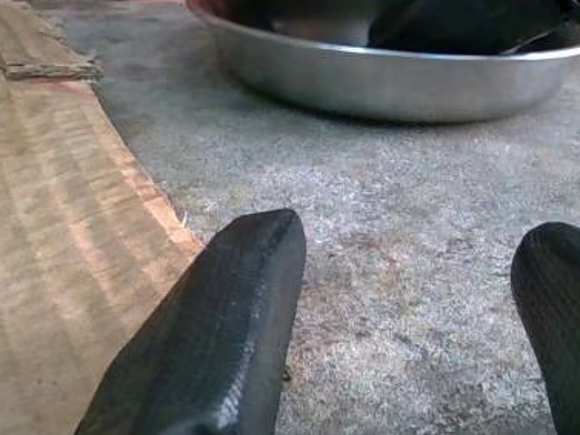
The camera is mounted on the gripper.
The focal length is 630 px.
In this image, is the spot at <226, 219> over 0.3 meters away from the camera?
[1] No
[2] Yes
[1] No
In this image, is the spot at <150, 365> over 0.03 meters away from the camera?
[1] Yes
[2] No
[1] Yes
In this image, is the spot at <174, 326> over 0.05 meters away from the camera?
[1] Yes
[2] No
[1] Yes
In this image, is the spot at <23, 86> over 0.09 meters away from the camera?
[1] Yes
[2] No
[1] Yes
